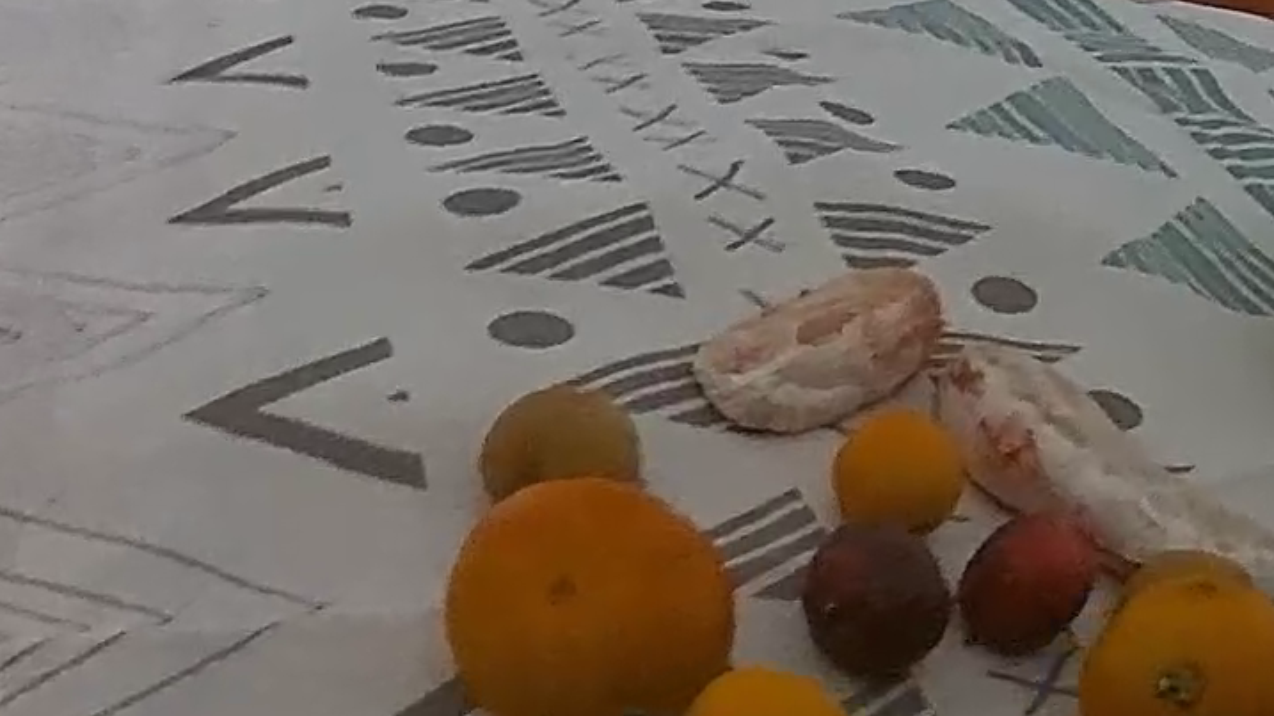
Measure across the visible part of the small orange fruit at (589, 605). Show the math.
Physical size ≈ 4.0 cm
Edges: (489, 711), (678, 513)
Size in pixels = √((678 − 489)² + (711 − 513)²) = 274 px
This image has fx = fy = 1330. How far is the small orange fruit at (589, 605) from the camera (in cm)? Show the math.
Depth = focal length × physical size ÷ size in pixels = 1330 × 4.0 ÷ 274 = 19.4 cm
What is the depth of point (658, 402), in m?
0.267
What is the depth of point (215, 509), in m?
0.216
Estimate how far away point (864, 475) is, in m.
0.242
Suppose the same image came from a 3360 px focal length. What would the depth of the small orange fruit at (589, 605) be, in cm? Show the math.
Depth = focal length × physical size ÷ size in pixels = 3360 × 4.0 ÷ 274 = 49.1 cm
